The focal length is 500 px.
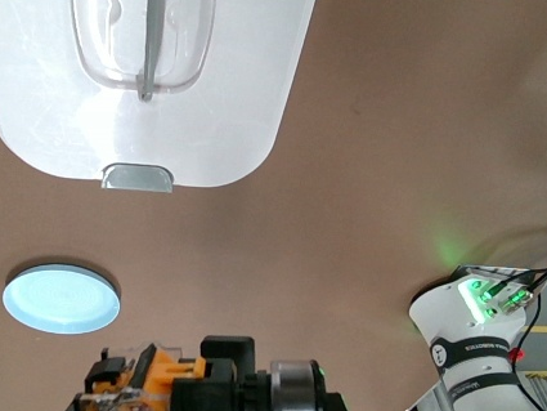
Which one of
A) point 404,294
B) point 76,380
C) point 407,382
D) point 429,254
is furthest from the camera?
point 407,382

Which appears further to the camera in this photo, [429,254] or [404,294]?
[404,294]

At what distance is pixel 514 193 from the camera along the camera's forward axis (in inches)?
30.60

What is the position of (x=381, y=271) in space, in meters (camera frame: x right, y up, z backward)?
(0.187, -0.115, -0.879)

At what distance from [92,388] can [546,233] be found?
2.913 feet

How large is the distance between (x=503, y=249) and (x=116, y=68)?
74.3 cm

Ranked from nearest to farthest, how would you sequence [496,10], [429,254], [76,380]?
[496,10] → [429,254] → [76,380]

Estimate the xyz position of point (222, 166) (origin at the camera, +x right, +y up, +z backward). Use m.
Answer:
(-0.047, 0.035, -0.455)

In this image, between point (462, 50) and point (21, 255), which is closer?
point (462, 50)

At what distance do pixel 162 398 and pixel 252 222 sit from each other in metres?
0.615

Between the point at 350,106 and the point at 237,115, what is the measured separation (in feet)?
0.781

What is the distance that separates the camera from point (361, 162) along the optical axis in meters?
0.689

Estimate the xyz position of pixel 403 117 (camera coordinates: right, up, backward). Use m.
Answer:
(0.162, 0.109, -0.643)

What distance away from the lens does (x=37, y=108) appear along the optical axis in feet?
1.276

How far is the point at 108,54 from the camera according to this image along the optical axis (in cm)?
36.8

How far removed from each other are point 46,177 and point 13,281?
0.230m

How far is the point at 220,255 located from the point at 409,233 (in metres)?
0.305

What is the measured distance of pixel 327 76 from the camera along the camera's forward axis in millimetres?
585

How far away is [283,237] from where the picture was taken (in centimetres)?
77.9

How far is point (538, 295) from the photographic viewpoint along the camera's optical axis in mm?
965

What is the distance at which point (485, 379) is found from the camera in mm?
796

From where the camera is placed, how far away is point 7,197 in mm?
642

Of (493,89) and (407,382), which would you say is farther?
(407,382)
